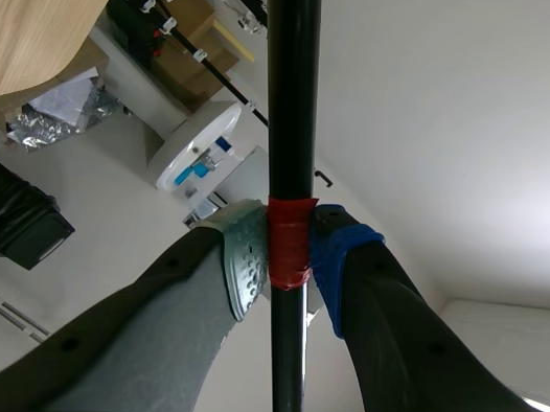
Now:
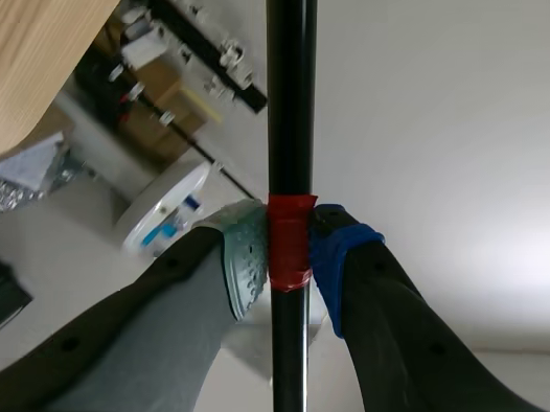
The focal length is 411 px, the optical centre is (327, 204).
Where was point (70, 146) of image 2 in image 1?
[105, 83]
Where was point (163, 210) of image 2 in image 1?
[195, 150]
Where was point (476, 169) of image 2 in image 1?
[520, 122]
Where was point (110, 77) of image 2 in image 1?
[143, 10]
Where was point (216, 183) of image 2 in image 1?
[248, 124]
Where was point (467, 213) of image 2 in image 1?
[505, 168]
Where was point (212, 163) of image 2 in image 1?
[245, 104]
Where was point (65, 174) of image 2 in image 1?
[100, 110]
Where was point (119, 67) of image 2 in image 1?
[152, 0]
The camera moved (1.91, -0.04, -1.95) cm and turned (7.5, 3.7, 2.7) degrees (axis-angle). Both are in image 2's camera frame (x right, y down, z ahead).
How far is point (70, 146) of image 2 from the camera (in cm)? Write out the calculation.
In image 1: (105, 83)
Lens distortion: small
Without the rotation = (105, 83) rotated by (-7.5, -3.7, -2.7) degrees = (72, 147)
Parallax in x = 72 - 70 = 2 px, too small to triangulate
Depth: about 188.6 cm
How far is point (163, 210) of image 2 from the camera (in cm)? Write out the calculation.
In image 1: (195, 150)
Lens distortion: small
Without the rotation = (195, 150) rotated by (-7.5, -3.7, -2.7) degrees = (165, 210)
Parallax in x = 165 - 163 = 2 px, too small to triangulate
Depth: about 199.6 cm
